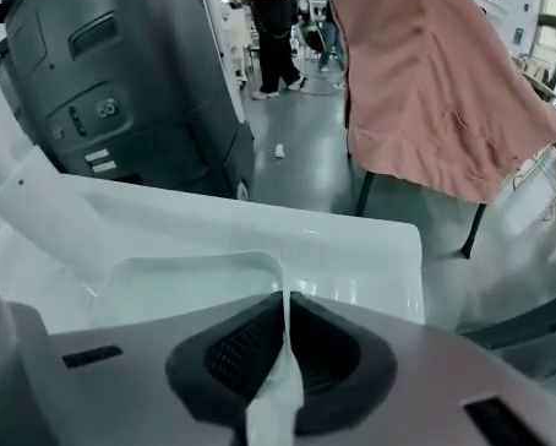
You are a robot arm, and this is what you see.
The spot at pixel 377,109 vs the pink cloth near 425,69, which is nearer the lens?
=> pink cloth near 425,69
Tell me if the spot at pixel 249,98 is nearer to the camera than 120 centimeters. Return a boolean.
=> False
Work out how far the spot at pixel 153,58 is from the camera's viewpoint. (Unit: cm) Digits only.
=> 25.5
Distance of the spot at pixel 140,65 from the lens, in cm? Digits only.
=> 25.2
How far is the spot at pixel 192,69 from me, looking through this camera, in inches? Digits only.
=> 13.0
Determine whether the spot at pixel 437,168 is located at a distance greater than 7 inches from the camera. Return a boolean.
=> True
